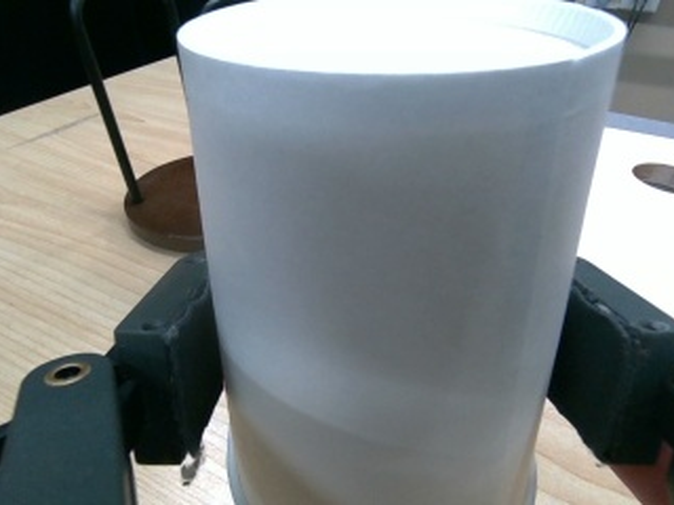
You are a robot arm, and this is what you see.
<question>At what distance from the camera does the spot at pixel (x=639, y=280) appear? Round it.</question>
<answer>25cm.</answer>
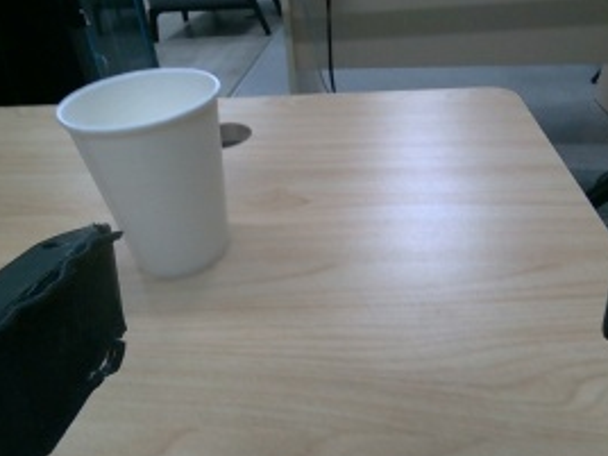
<question>At what distance from the camera does the spot at pixel (x=339, y=10) appear? Round it.</question>
<answer>140cm.</answer>
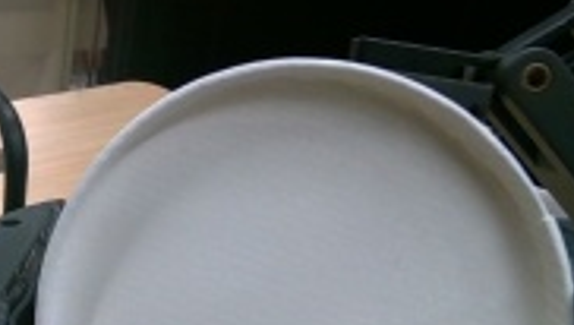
<question>At what distance from the camera does the spot at pixel (x=307, y=272) appear? Round it.</question>
<answer>8cm.</answer>
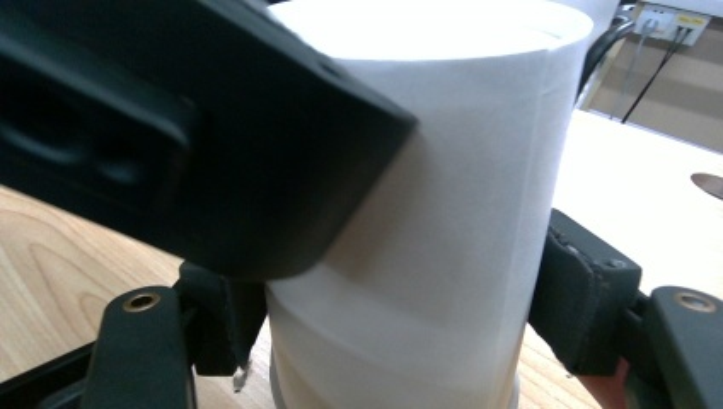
<question>At what distance from the camera does the spot at pixel (x=452, y=339) appear? Round it.</question>
<answer>6cm.</answer>
